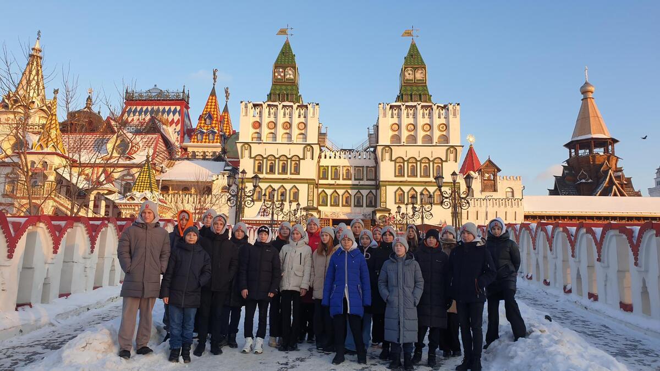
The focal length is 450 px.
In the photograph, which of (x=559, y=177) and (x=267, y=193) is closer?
(x=267, y=193)

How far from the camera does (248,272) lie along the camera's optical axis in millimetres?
6230

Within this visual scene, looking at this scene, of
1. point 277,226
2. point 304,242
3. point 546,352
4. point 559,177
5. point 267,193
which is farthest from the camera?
point 559,177

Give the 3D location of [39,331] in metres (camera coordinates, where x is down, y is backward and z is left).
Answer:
(2.34, -7.19, 4.64)

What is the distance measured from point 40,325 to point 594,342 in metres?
8.86

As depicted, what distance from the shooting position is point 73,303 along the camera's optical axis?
9.16m

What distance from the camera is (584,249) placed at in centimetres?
1080

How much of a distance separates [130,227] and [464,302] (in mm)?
4231

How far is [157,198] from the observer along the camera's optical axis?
32062 millimetres

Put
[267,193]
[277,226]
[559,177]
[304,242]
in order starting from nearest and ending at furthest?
[304,242] < [277,226] < [267,193] < [559,177]

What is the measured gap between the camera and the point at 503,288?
5.95 meters

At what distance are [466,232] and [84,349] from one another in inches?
187

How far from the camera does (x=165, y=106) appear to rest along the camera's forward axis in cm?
5850

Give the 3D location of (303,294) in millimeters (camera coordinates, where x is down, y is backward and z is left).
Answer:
(1530, -6293, 373)

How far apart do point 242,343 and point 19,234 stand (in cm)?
438

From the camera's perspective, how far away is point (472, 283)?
5531 millimetres

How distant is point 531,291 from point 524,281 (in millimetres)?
2394

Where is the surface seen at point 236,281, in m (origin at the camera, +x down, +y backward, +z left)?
(1.33, -6.23, 1.29)

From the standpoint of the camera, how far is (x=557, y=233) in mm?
12805

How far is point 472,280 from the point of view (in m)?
5.54

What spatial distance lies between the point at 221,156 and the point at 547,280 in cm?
4096

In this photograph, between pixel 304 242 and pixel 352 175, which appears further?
pixel 352 175

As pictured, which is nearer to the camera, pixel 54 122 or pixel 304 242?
pixel 304 242
